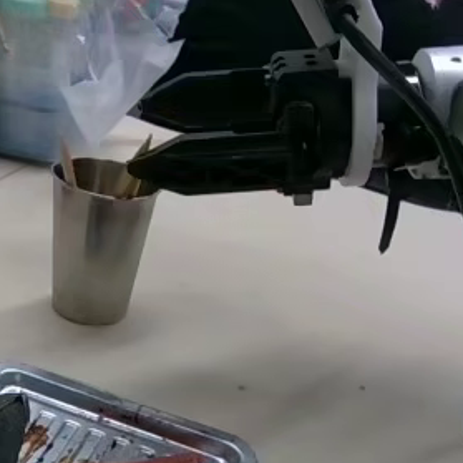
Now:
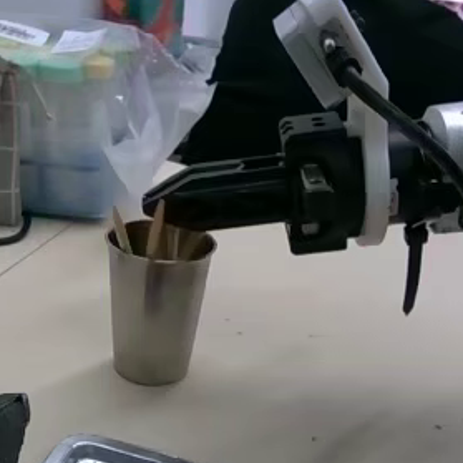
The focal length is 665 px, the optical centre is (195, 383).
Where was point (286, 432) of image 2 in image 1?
[216, 379]
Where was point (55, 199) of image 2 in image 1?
[9, 139]
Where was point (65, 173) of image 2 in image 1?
[21, 112]
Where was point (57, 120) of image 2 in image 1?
[15, 55]
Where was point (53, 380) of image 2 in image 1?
out of view
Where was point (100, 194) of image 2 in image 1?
[55, 137]
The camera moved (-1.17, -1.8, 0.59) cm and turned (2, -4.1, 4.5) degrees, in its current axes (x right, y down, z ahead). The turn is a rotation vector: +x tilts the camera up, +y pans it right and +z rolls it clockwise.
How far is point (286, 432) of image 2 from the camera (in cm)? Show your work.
Same point in image 1: (216, 379)
Lens distortion: small
With the camera's turn undone = (216, 379) rotated by (-2, 4.1, -4.5) degrees = (264, 399)
Parallax in y = 399 - 432 = -33 px
Pixels from centre = 399 - 383 = 16 px
Depth = (focal length * move down - pixels from centre * move ahead) / parallax = (665 * (-1.8) - 16 * 0.59) / (-33) = (-1197 - 9.44) / (-33) = -1206.44 / (-33) = 36.6 cm
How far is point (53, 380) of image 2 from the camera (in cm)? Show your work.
Same point in image 1: out of view, so can't triangulate
Depth: about 39.1 cm
